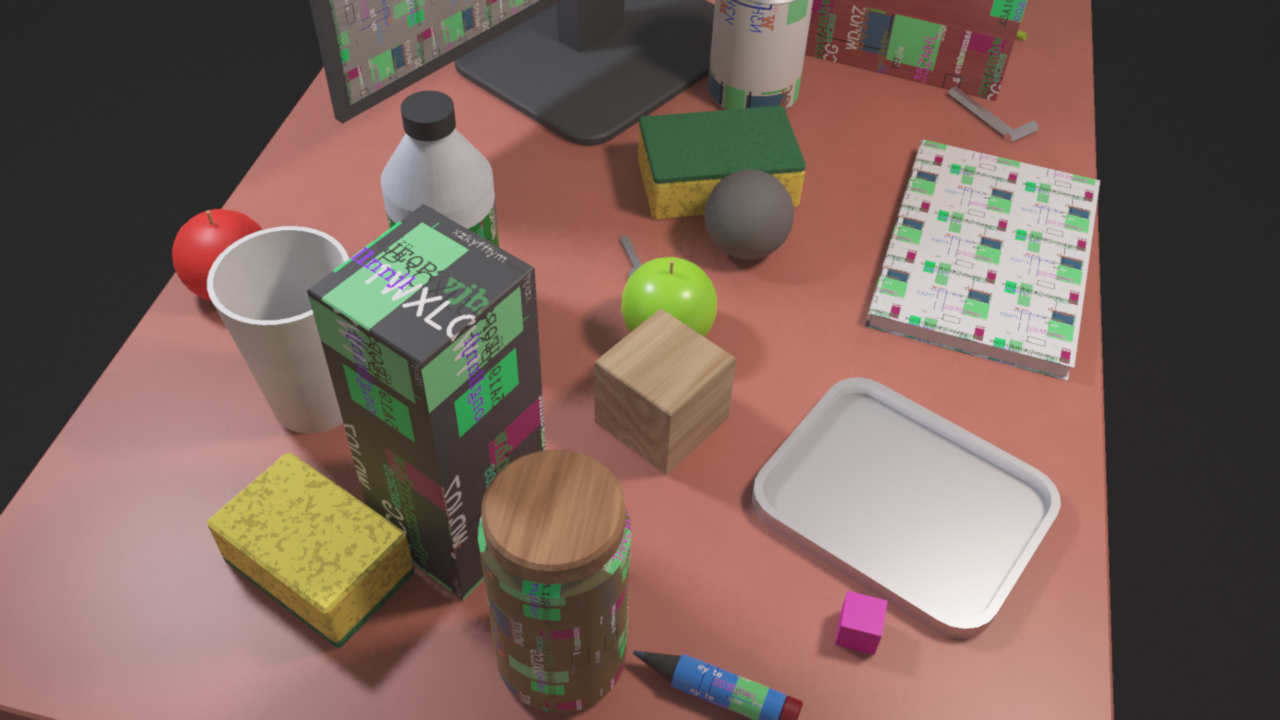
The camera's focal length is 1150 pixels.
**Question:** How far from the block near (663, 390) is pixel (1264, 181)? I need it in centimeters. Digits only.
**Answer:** 206.4

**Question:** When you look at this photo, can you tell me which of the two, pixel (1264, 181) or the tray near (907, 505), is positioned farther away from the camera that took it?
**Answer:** pixel (1264, 181)

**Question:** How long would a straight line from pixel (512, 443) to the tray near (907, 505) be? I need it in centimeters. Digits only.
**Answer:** 24.5

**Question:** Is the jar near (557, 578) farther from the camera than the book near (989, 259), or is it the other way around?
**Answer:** book

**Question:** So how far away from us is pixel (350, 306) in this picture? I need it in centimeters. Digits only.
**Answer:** 50.2

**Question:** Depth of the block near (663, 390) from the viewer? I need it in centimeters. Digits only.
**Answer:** 66.0

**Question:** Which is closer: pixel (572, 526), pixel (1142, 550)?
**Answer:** pixel (572, 526)

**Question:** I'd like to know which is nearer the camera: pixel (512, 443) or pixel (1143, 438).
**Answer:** pixel (512, 443)

